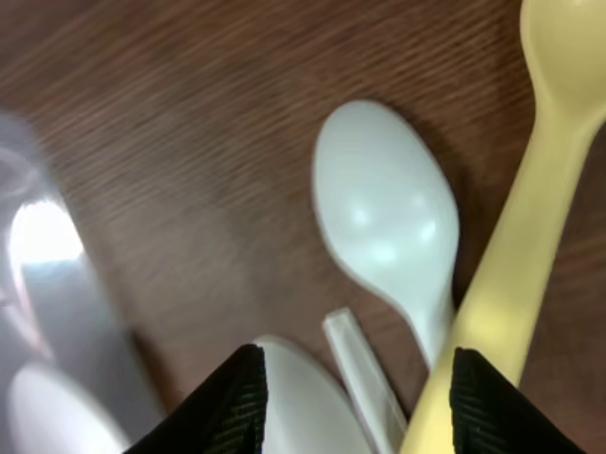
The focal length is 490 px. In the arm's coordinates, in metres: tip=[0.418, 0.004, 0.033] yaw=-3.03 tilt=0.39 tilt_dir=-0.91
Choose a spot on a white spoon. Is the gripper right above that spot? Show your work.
White spoon: at (387, 215)
Going straight down, the gripper lands at: (388, 304)
Error right in the image ≈ 0.002 m
Error up in the image ≈ 0.026 m
Image right, in the arm's axes = (cos(yaw), sin(yaw)) = (cos(-3.03), sin(-3.03)) = (-0.994, -0.111)
Image up, in the arm's axes = (-sin(yaw), cos(yaw)) = (0.111, -0.994)
Move = error right · image right + error up · image up = 0.002 · (-0.994, -0.111) + 0.026 · (0.111, -0.994) = (0.001, -0.026) m
Goal = tip + move = (0.418, 0.004) + (0.001, -0.026) = (0.419, -0.022) m
Distance to move = √(0.001² + (-0.026)²) = 0.026 m
Lined up (within 0.02 m)? 0.026 ≥ 0.02, so no
